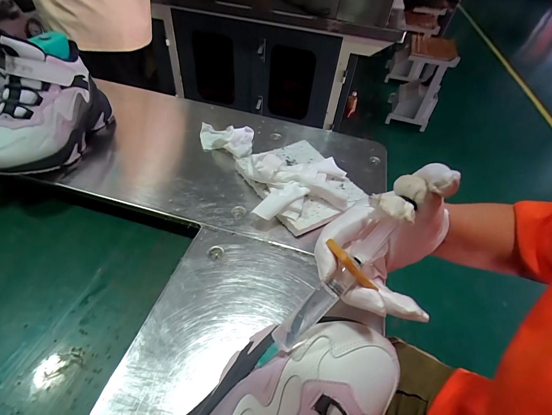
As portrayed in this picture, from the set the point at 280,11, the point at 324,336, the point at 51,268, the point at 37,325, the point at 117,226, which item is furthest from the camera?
the point at 280,11

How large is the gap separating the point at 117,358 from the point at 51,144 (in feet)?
0.982

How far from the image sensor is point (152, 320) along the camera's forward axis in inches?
11.22

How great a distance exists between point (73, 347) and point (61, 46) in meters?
0.418

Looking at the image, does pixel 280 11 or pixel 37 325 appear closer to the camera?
pixel 37 325

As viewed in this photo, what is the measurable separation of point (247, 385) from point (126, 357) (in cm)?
14.1

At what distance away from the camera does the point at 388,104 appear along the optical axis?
2.334 metres

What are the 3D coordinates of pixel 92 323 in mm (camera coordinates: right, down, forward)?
(-199, 125, 312)

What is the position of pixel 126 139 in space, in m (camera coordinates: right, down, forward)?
(-0.343, -0.156, 0.660)

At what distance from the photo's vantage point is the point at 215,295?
310 mm

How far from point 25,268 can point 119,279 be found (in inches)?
4.42

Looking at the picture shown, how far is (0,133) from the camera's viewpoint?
14.65 inches

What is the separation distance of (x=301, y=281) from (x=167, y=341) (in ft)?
0.491

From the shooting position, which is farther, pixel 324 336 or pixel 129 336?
pixel 129 336

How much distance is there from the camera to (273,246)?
36.1 centimetres

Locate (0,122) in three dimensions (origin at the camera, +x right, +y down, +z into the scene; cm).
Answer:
(-36.3, -11.1, 38.0)

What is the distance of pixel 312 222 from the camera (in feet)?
1.214

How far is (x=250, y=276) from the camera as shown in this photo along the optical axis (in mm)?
329

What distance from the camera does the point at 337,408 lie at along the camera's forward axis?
0.180 metres

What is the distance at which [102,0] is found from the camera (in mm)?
730

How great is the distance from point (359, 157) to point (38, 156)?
48.2cm

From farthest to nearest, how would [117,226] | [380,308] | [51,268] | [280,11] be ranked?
1. [280,11]
2. [117,226]
3. [51,268]
4. [380,308]

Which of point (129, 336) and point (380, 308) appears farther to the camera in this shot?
point (129, 336)
